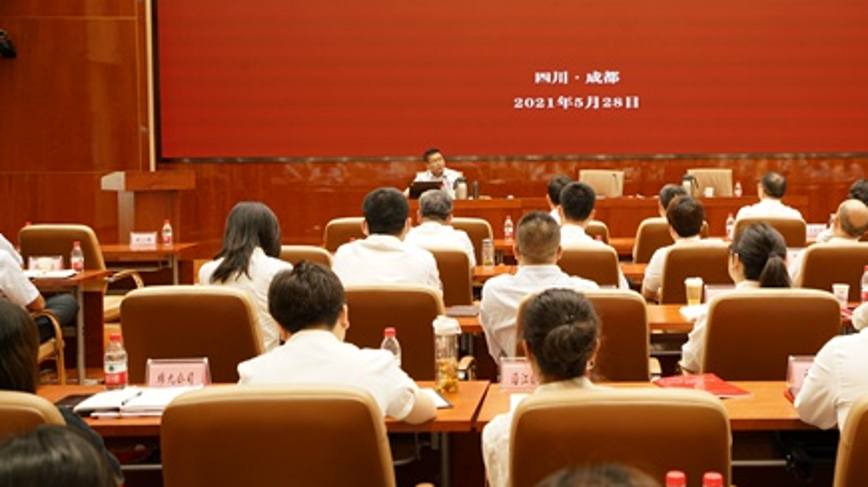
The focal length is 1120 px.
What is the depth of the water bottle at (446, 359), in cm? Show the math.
Endpoints: (446, 315), (449, 393)
True span ≈ 23.3 cm
Apparent span = √((449 - 446)² + (393 - 315)²) = 78 px
Depth = focal length × true span / apparent span = 1120 × 23.3 / 78 = 334.6 cm
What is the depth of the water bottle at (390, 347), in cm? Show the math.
Endpoints: (388, 327), (398, 364)
True span ≈ 11.7 cm
Apparent span = √((398 - 388)² + (364 - 327)²) = 38 px
Depth = focal length × true span / apparent span = 1120 × 11.7 / 38 = 344.8 cm
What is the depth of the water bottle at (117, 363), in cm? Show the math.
Endpoints: (115, 331), (115, 387)
True span ≈ 17.0 cm
Apparent span = 387 - 331 = 56 px
Depth = focal length × true span / apparent span = 1120 × 17.0 / 56 = 340.0 cm
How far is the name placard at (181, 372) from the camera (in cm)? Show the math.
Endpoints: (146, 373), (209, 372)
True span ≈ 20.2 cm
Apparent span = √((209 - 146)² + (373 - 372)²) = 63 px
Depth = focal length × true span / apparent span = 1120 × 20.2 / 63 = 359.1 cm
